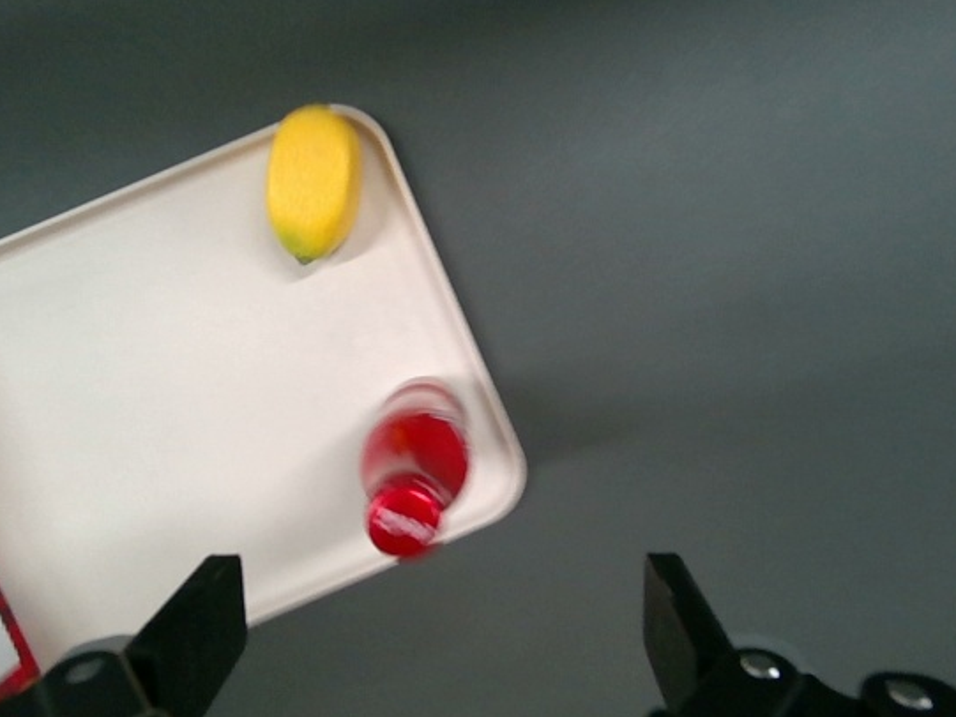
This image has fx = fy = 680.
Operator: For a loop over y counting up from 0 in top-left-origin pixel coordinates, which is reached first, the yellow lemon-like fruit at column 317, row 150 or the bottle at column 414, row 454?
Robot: the yellow lemon-like fruit
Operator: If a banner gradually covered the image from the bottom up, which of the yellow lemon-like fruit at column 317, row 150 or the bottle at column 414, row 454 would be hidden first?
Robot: the bottle
